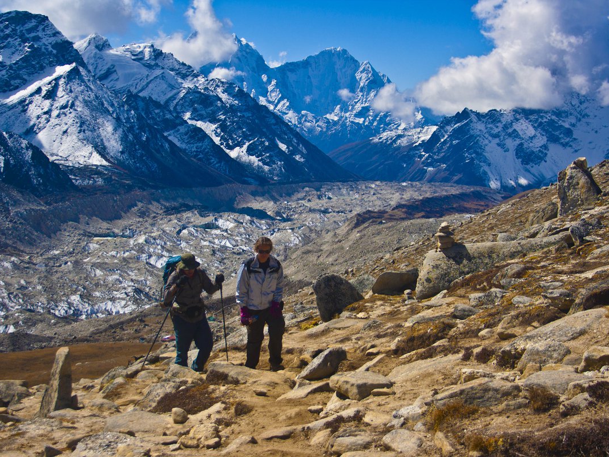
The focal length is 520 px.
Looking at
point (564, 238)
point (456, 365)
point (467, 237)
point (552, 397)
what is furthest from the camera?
point (467, 237)

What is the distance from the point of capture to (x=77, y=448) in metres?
7.86

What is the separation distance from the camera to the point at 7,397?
14121 millimetres

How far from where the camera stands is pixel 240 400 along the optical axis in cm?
919

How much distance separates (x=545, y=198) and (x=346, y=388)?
32748 mm

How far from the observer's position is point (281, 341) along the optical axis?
12140 mm

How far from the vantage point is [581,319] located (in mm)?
8180

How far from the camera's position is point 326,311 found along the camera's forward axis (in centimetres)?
1828

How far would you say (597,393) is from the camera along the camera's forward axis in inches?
221

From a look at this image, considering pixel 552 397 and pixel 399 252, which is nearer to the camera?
pixel 552 397

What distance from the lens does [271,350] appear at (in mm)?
11957

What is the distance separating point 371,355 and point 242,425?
12.3 feet

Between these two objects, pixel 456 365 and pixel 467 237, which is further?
pixel 467 237

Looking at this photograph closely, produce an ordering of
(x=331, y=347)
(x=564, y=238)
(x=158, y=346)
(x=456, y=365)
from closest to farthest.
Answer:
(x=456, y=365), (x=331, y=347), (x=564, y=238), (x=158, y=346)

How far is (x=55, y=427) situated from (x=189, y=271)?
443cm

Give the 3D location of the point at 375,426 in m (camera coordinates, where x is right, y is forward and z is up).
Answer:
(0.91, 6.73, -2.54)

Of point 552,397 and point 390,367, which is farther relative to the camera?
point 390,367

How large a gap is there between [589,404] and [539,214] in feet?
77.2

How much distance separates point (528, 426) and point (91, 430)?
7241 millimetres

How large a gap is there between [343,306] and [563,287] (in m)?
8.39

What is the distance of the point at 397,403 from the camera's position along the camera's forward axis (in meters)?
7.46

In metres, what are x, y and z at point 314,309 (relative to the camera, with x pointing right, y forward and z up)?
(0.42, 23.04, -3.55)

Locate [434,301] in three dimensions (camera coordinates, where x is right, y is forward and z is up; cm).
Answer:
(362, 1465, -204)
